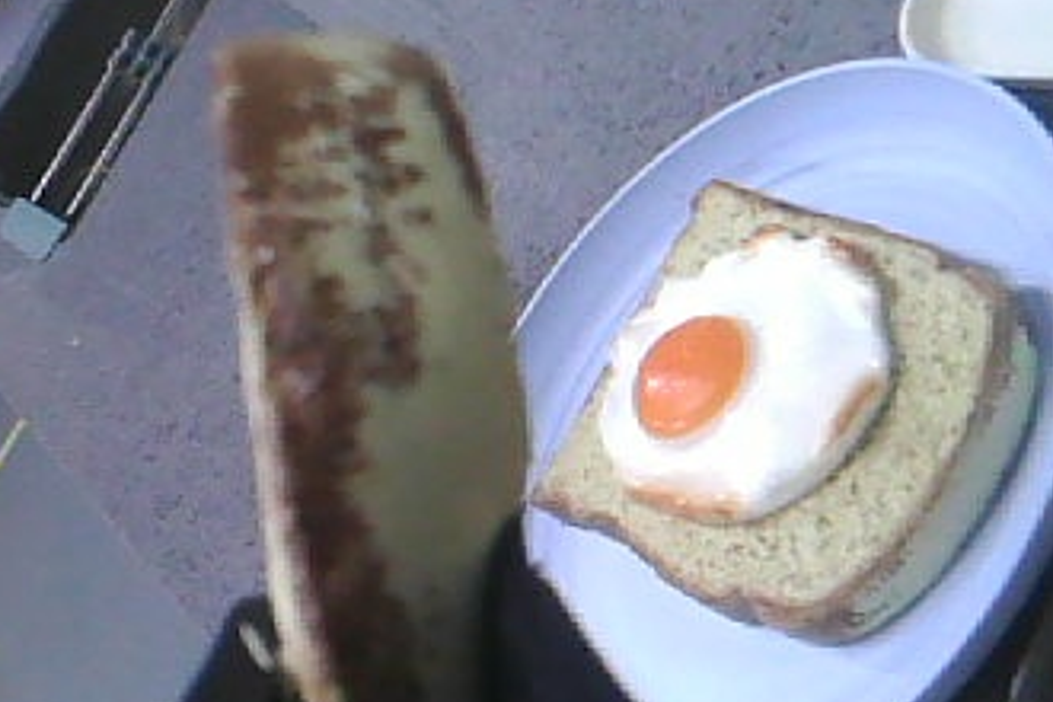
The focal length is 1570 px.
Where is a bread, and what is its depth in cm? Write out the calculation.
Location: (374, 301)
Edges: (253, 441), (525, 408)
Apparent size = sqrt((525 - 253)^2 + (441 - 408)^2) = 274 px
True size: about 1.8 cm
Depth = focal length * true size / apparent size = 1570 * 1.8 / 274 = 10.3 cm
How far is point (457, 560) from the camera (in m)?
0.099
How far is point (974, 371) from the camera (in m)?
0.359
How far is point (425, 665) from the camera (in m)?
0.096
